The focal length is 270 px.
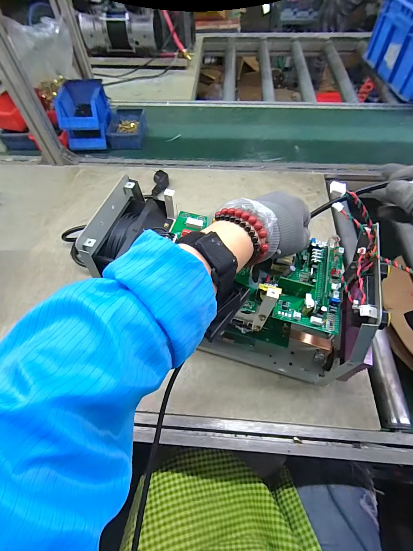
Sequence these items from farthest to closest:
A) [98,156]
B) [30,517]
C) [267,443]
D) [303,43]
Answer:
[303,43] → [98,156] → [267,443] → [30,517]

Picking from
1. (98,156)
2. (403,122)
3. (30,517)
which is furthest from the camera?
(403,122)

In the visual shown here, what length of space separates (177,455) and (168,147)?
2.592 ft

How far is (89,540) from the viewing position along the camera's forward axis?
0.396 ft

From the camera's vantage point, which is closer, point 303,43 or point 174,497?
point 174,497

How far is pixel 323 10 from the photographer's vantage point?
1846mm

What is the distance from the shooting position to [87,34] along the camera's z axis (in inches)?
40.57

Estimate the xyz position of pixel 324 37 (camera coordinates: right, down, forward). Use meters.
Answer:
(0.565, -1.133, 1.286)

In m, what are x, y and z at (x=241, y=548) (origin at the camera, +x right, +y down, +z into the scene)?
(0.056, 0.442, 0.437)

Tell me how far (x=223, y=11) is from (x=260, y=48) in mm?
262

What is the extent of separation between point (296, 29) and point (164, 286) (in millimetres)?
2685

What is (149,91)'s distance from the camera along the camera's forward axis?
3.170 ft

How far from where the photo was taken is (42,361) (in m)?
0.148

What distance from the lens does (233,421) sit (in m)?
0.430

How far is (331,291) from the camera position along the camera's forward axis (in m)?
0.326

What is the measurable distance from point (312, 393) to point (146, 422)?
272mm

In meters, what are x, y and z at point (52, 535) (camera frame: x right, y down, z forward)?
(-0.063, 0.107, 0.111)

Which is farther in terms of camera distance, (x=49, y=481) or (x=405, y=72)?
(x=405, y=72)

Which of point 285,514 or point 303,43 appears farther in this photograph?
point 303,43

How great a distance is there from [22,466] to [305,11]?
275.9cm

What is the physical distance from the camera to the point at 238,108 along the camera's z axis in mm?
917

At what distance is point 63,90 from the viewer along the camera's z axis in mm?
753

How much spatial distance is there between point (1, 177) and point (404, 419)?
1077 mm
